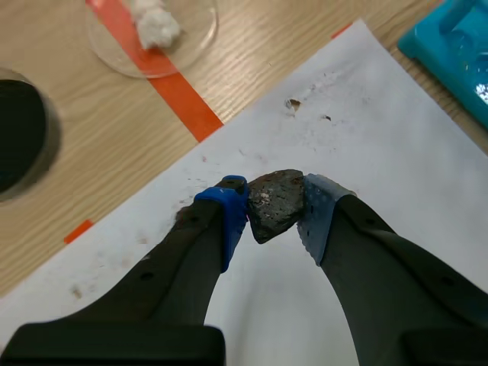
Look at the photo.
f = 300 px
How wide is the smaller dark mineral @ (275, 202) where the fingers would close on it?

0.9 in

Tell me the distance between the white paper sheet @ (389, 144) and the smaller dark mineral @ (275, 202).

3.9 in

Which one is more in the foreground, the smaller dark mineral @ (275, 202) or the white paper sheet @ (389, 144)?

the smaller dark mineral

